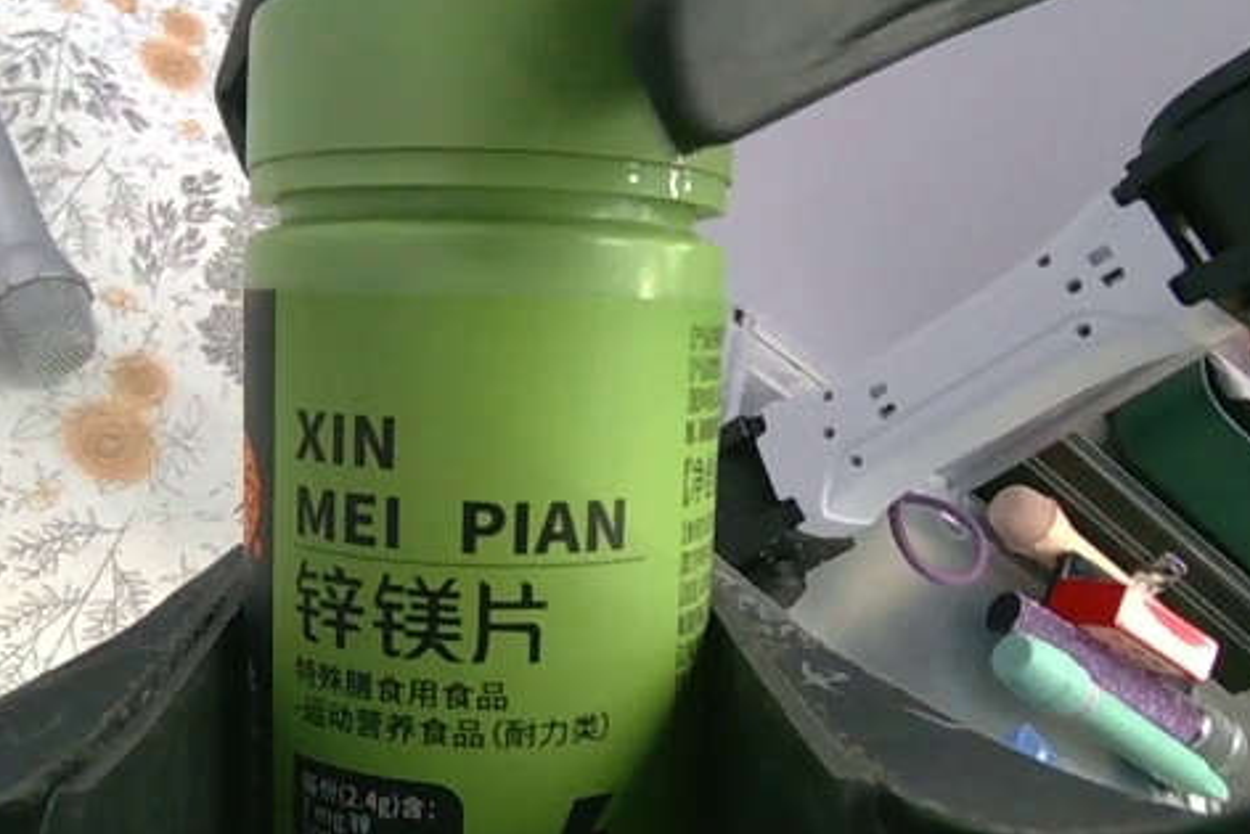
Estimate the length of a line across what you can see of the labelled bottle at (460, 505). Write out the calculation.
Actual size ≈ 4.5 cm
Endpoints: (250, 505), (713, 505)
Apparent size = 713 − 250 = 463 px
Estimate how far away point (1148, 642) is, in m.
0.825
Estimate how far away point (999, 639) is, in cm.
84.3
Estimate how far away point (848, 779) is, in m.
0.074
